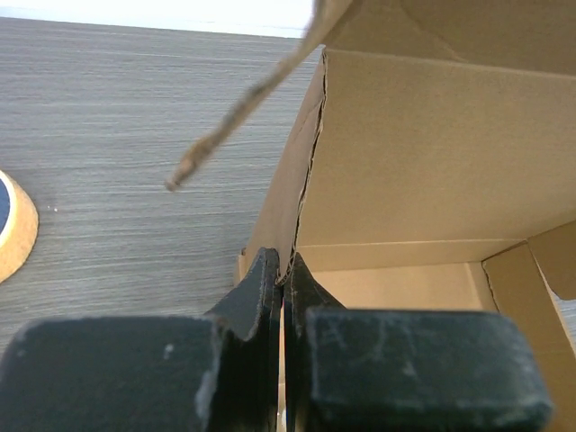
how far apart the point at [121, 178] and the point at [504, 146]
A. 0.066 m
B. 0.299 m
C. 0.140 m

B. 0.299 m

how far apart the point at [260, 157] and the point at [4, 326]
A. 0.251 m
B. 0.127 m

A. 0.251 m

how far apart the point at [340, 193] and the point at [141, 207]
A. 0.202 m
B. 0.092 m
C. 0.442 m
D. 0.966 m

A. 0.202 m

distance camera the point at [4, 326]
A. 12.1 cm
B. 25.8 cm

B. 25.8 cm

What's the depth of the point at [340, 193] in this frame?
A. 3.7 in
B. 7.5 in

B. 7.5 in

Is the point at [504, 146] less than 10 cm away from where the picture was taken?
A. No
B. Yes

A. No

